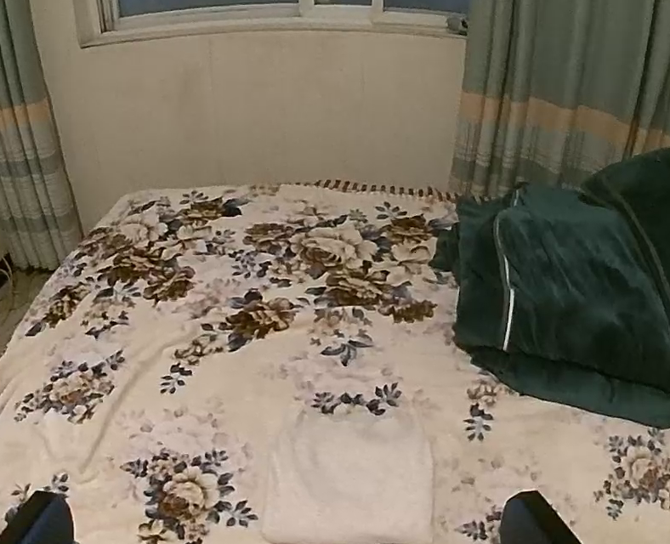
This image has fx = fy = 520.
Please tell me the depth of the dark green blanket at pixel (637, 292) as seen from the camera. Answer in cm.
About 93.1cm.
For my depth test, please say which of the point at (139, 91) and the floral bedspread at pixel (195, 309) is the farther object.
The point at (139, 91).
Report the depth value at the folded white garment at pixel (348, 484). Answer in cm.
About 78.6cm.
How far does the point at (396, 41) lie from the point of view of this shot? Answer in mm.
About 1539mm.
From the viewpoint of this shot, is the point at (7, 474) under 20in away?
No.
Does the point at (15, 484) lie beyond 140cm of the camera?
No.
